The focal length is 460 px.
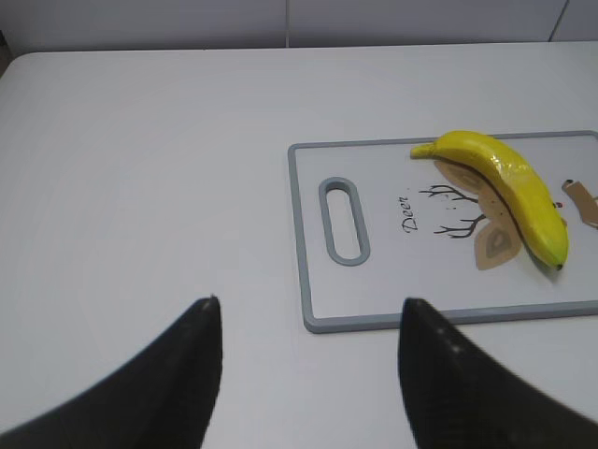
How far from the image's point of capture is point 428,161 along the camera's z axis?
1.640 feet

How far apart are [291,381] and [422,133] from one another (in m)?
0.33

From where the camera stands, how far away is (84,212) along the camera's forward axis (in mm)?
456

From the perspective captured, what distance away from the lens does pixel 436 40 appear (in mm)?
683

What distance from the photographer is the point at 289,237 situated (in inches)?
17.15

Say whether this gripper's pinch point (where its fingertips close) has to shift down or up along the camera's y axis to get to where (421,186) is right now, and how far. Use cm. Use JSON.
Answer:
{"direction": "up", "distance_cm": 5.8}

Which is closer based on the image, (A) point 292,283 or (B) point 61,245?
(A) point 292,283

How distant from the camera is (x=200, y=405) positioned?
0.328 ft

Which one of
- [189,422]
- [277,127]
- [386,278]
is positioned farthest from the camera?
[277,127]

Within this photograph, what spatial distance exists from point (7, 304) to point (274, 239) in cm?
23.0

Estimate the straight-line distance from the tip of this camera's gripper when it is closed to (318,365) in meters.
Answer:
0.25

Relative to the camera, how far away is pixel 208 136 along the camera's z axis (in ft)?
1.76

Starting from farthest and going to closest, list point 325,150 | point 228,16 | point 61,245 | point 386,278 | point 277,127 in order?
1. point 228,16
2. point 277,127
3. point 325,150
4. point 61,245
5. point 386,278

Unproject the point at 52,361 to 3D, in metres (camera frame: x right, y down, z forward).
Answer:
(-0.190, 0.115, 0.354)

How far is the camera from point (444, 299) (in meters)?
0.39

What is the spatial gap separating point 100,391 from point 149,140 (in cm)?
48.9

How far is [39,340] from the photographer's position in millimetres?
365

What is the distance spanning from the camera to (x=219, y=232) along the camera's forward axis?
0.44 m

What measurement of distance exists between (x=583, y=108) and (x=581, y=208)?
18.1 cm

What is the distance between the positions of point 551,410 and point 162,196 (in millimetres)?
442

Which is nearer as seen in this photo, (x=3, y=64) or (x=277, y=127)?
(x=277, y=127)

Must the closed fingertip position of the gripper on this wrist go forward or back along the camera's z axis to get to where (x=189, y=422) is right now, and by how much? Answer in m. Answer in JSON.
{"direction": "back", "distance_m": 0.027}

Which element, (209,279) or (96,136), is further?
(96,136)

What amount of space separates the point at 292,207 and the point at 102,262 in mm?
183

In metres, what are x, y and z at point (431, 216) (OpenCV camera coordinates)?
(0.127, 0.005, 0.447)

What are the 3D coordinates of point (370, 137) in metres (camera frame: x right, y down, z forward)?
(0.080, -0.085, 0.534)

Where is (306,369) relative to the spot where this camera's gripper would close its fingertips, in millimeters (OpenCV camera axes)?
(1, 88, 230)
